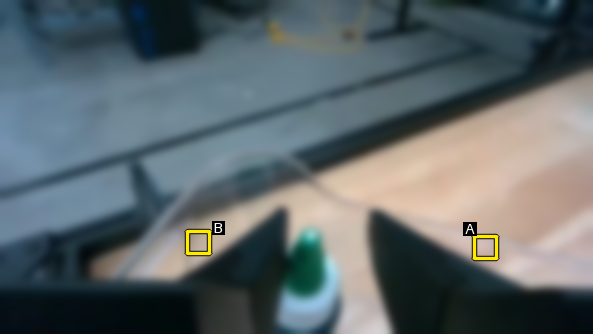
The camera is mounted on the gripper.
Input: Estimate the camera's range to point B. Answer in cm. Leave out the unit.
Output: 23.2
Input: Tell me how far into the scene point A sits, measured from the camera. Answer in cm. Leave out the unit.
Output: 23.2
